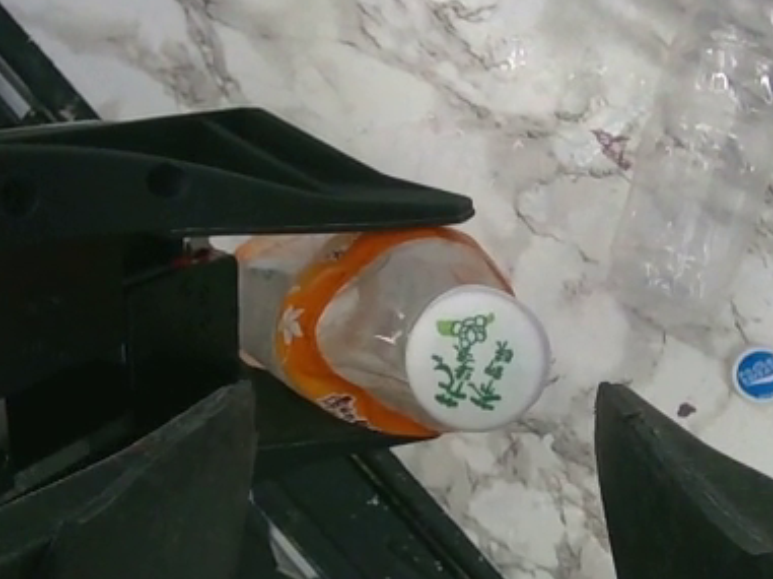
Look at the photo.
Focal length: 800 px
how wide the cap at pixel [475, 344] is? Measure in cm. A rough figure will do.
3 cm.
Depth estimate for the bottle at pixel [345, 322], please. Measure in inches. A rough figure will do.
8 in.
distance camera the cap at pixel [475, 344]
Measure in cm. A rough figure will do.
16 cm.
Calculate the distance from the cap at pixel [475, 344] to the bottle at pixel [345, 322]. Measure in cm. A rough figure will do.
5 cm.
